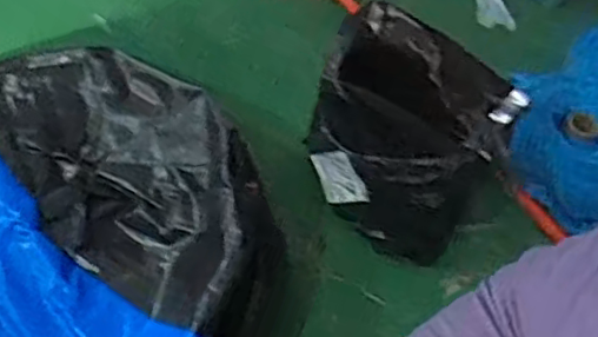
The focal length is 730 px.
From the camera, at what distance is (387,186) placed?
0.987 metres

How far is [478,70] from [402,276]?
31.8 cm

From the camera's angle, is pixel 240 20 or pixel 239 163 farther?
pixel 240 20

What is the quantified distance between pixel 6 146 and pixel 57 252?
22.5 cm

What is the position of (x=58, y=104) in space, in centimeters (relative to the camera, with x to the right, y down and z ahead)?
(-37.2, -10.0, 109.6)

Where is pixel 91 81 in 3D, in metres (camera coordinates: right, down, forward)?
(-0.321, -0.134, 1.100)

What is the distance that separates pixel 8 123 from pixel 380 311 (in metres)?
0.627

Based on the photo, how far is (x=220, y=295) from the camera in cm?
85.5

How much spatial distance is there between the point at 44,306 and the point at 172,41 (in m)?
0.602

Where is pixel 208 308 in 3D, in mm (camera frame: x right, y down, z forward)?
(-106, 164, 851)

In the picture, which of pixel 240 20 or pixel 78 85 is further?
pixel 240 20

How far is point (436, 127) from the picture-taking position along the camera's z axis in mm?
930

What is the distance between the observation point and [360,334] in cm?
100.8

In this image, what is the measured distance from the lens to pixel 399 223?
1.057m

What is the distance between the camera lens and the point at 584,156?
47.41 inches

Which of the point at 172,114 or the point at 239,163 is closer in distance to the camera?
the point at 239,163

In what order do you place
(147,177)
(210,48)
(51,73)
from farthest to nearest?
(210,48) > (51,73) > (147,177)

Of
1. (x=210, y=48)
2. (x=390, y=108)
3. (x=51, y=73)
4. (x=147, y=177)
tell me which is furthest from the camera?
(x=210, y=48)

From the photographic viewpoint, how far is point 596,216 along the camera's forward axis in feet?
3.979

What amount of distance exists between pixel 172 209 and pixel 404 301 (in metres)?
0.356

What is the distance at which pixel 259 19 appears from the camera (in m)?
1.425

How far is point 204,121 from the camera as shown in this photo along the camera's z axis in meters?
1.004

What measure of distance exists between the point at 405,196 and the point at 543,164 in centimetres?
30.2
